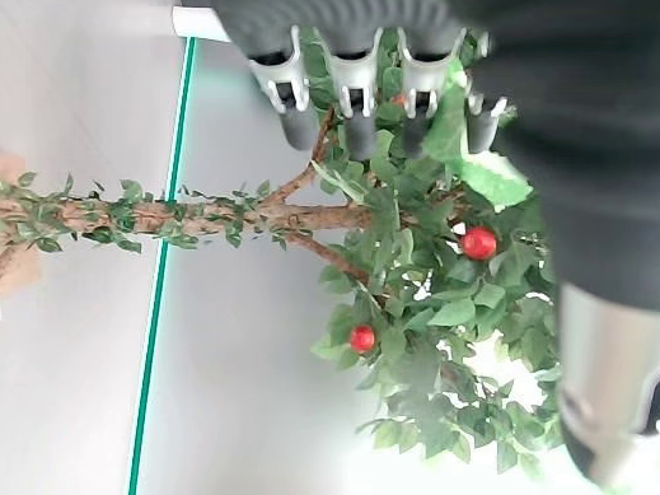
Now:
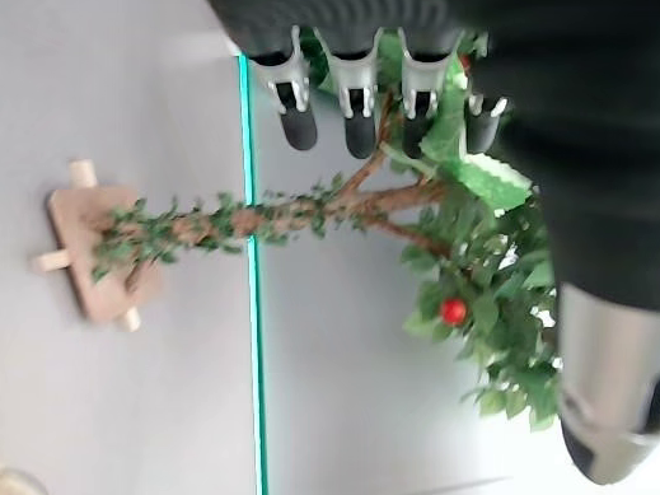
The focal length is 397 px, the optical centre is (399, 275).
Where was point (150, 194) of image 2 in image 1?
[44, 169]
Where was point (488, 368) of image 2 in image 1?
[389, 400]
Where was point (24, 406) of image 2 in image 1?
out of view
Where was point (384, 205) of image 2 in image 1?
[309, 222]
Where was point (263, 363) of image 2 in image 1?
[151, 371]
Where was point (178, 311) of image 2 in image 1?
[55, 303]
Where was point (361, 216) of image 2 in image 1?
[284, 230]
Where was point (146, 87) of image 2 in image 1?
[63, 52]
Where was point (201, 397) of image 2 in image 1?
[67, 404]
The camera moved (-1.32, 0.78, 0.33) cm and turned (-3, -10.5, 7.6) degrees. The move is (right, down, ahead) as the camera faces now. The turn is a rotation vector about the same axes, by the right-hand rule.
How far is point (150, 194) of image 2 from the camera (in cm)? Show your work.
Match in image 1: (44, 169)
Lens distortion: small
With the camera's turn undone = (44, 169) rotated by (3, 10.5, -7.6) degrees = (144, 200)
Parallax in x = 144 - 150 = -6 px, too small to triangulate
Depth ≈ 71.0 cm
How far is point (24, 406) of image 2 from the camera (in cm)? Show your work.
Match in image 1: out of view, so can't triangulate
Depth ≈ 41.0 cm
